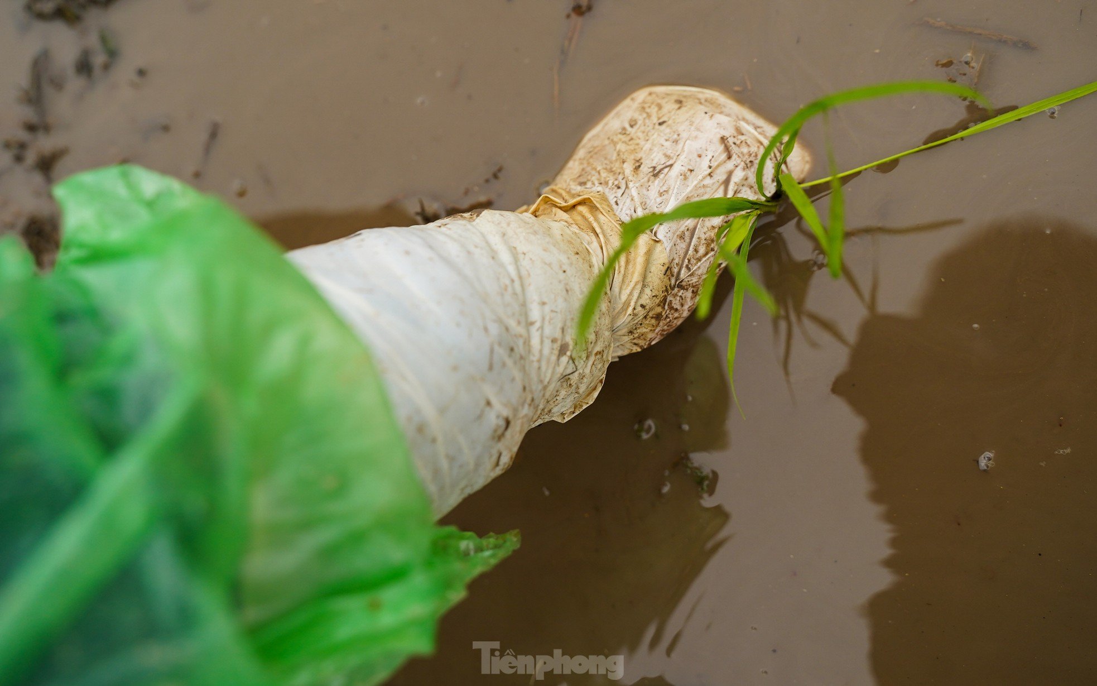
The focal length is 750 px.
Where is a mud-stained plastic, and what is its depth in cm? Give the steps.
Position in the image: (535, 283)
Edges: (390, 397), (759, 116)
Size in the image = √((759 - 390)² + (397 - 116)²) = 464 px
Real size ≈ 18.6 cm
Depth = focal length × real size / size in the image = 750 × 18.6 / 464 = 30.1 cm
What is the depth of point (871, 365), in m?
0.407
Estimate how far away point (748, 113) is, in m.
0.422
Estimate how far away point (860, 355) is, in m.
0.408
